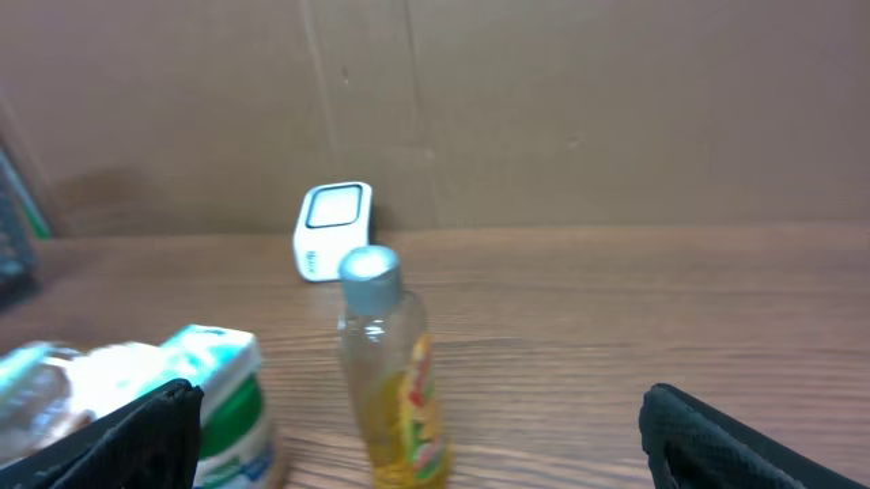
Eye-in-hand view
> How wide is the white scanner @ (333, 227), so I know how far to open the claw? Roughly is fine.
I'd say 4 inches.
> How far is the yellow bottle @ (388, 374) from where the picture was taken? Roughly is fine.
I'd estimate 9 inches.
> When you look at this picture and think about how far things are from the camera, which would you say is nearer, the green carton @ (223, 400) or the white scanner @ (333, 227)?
the green carton
